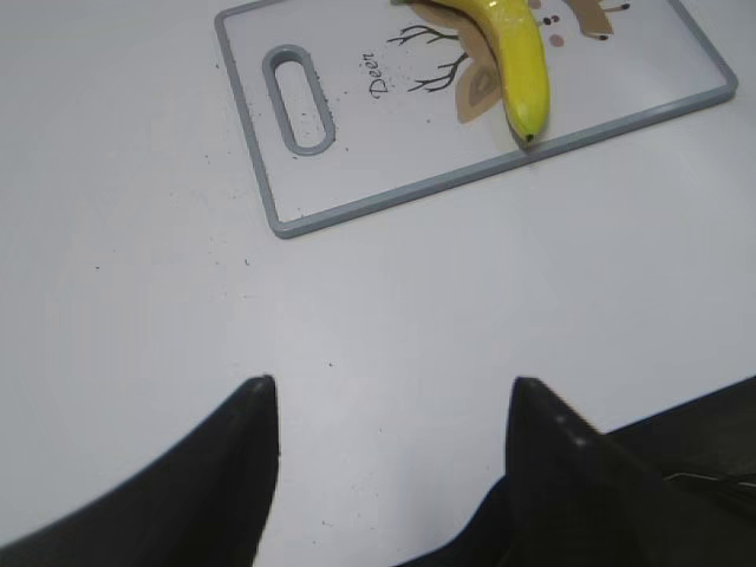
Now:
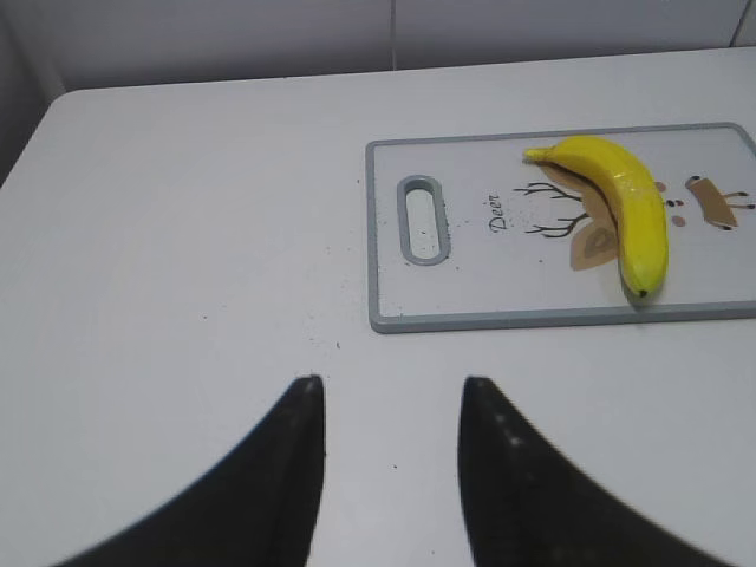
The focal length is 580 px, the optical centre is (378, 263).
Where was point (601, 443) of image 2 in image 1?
[511, 293]
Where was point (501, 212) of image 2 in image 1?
[379, 72]
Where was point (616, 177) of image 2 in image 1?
[488, 8]
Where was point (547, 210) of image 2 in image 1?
[426, 59]
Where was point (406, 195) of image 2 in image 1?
[275, 72]
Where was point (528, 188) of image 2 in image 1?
[402, 35]
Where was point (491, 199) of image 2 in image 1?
[366, 58]
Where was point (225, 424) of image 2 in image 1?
[156, 372]
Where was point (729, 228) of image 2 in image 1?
[605, 37]
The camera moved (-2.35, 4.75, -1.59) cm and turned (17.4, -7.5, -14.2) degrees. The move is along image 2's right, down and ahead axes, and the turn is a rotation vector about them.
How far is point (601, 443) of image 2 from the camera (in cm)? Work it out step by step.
Same point in image 1: (511, 293)
Lens distortion: small
Corrected for the turn = (511, 293) rotated by (-17.4, 7.5, 14.2) degrees = (571, 529)
Shift in y = 529 - 443 = 86 px
Pixels from centre = 529 - 263 = 266 px
Depth = (focal length × move down - pixels from centre × move ahead) / shift = (580 × 4.75 - 266 × (-1.59)) / 86 = (2755 - (-422.94)) / 86 = 3177.94 / 86 = 37.0 cm
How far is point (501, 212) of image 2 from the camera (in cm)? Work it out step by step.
Same point in image 1: (379, 72)
Lens distortion: small
Corrected for the turn = (379, 72) rotated by (-17.4, 7.5, 14.2) degrees = (477, 267)
Shift in y = 267 - 212 = 55 px
Pixels from centre = 267 - 263 = 4 px
Depth = (focal length × move down - pixels from centre × move ahead) / shift = (580 × 4.75 - 4 × (-1.59)) / 55 = (2755 - (-6.36)) / 55 = 2761.36 / 55 = 50.2 cm
